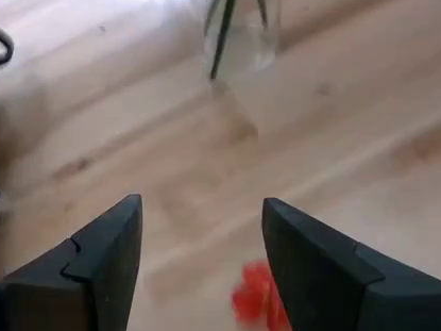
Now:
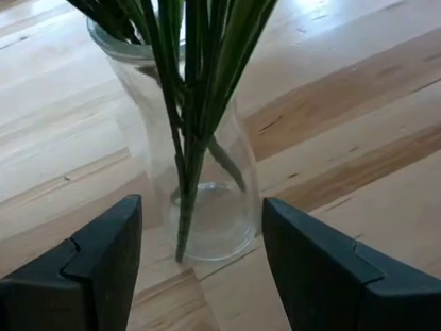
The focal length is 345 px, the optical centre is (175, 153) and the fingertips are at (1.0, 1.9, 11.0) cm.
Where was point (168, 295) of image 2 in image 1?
[205, 104]
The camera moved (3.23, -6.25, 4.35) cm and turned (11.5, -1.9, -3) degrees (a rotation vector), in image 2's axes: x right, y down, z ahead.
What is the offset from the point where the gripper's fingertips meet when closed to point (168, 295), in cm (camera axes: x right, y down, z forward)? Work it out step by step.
In image 1: (205, 104)
Lens distortion: small
Corrected for the turn = (205, 104) rotated by (-11.5, 1.9, 3) degrees = (217, 175)
Parallax in y = 175 − 295 = -120 px
Pixels from centre = 175 − 153 = 22 px
Depth = (focal length × move down − pixels from centre × move ahead) / parallax = (345 × (-6.25) − 22 × 4.35) / (-120) = (-2156.25 − 95.7) / (-120) = -2251.95 / (-120) = 18.8 cm
Right of the camera = (x − centre x) × depth / focal length = (168 − 175) × 18.8 / 345 = -0.4 cm
Down from the camera = (y − centre y) × depth / focal length = (295 − 153) × 18.8 / 345 = 7.7 cm
From the fingertips = (right, down, depth) − fingertips = (-0.4, 7.7, 18.8) − (1.0, 1.9, 11.0) = (-1.4, 5.8, 7.8) cm
Is that point where the fingertips would close? no
